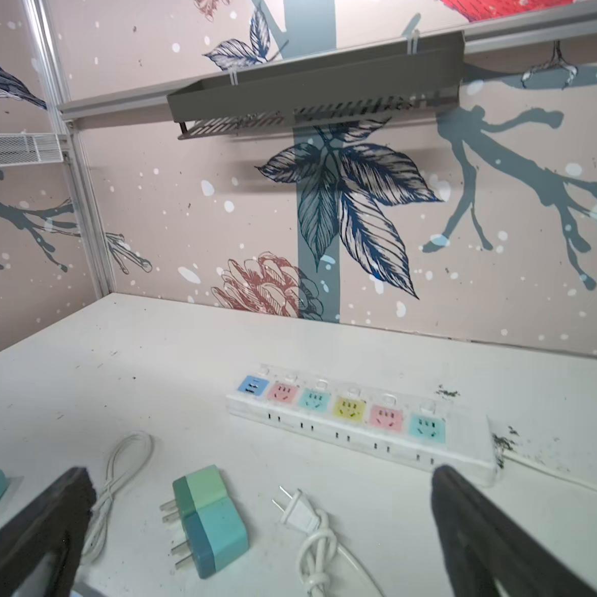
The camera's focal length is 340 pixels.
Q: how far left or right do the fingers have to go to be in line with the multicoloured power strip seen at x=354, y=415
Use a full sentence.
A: Measured sideways from the fingers, the position of the multicoloured power strip seen at x=354, y=415 is 112 mm right.
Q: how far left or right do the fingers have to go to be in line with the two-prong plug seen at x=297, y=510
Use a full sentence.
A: Measured sideways from the fingers, the position of the two-prong plug seen at x=297, y=510 is 35 mm right.
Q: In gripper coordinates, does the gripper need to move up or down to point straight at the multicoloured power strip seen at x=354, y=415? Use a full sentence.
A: In the end effector's frame, the vertical direction toward the multicoloured power strip seen at x=354, y=415 is down.
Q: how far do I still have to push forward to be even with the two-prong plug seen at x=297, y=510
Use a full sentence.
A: The approach depth from the fingertips to the two-prong plug seen at x=297, y=510 is about 127 mm.
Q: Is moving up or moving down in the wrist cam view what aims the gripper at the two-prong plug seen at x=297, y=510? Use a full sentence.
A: In the wrist camera frame, the gripper points at the two-prong plug seen at x=297, y=510 by going down.
